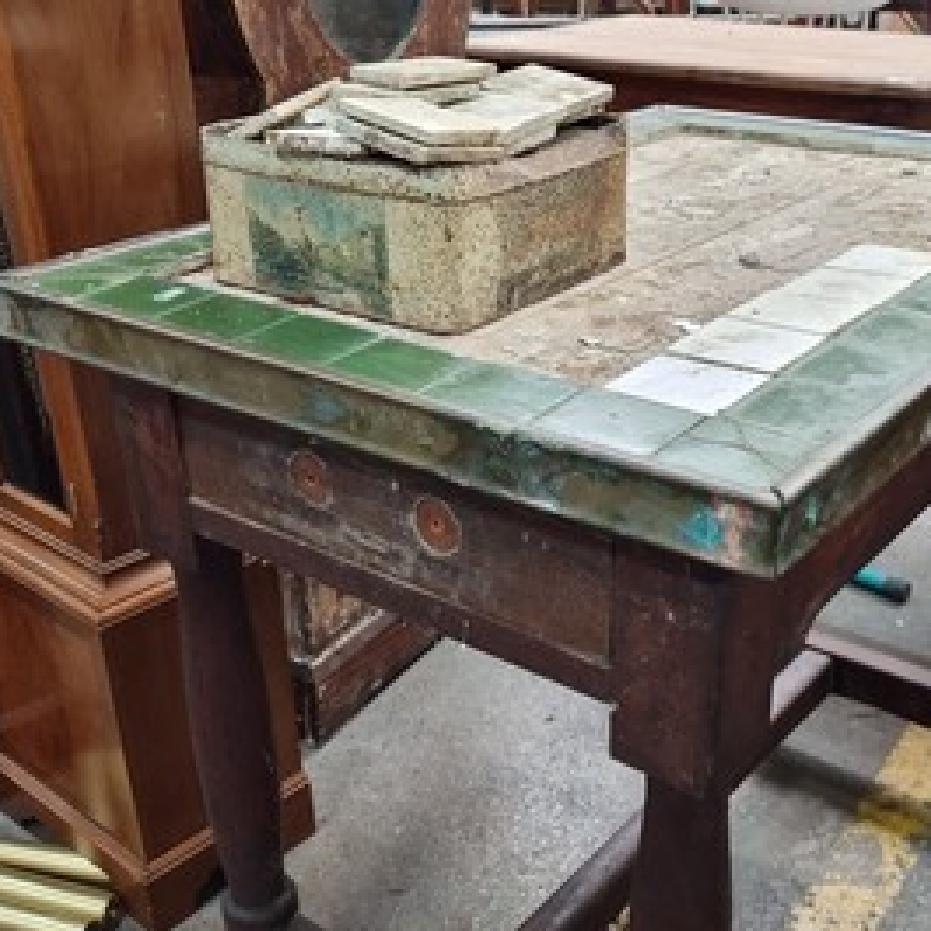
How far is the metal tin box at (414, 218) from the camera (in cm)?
80.6
